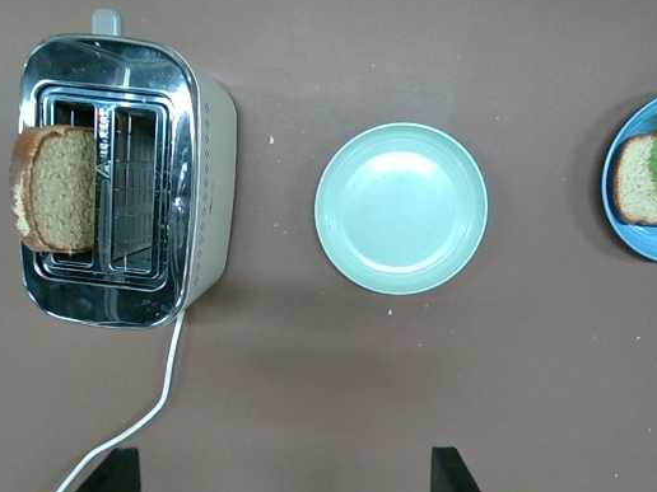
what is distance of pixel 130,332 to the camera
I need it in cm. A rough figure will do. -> 63 centimeters
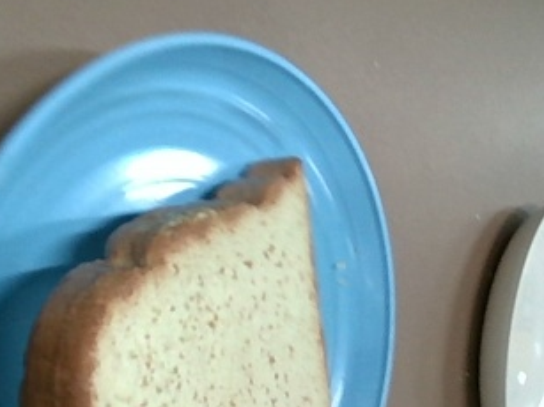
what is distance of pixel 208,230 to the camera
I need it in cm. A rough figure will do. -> 17 centimeters
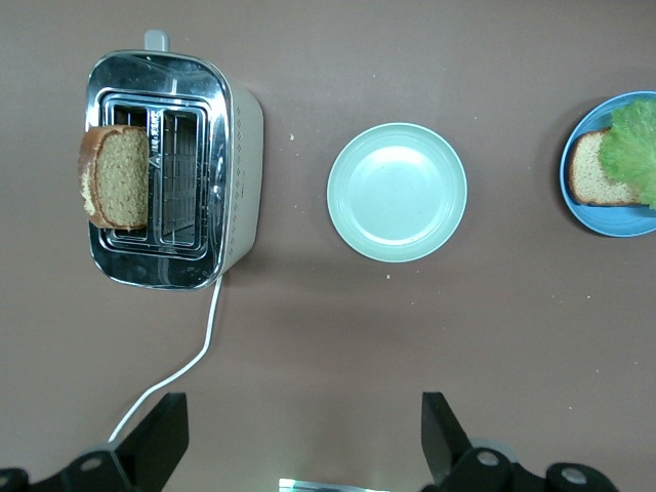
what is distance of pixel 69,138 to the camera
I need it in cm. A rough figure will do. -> 59 centimeters
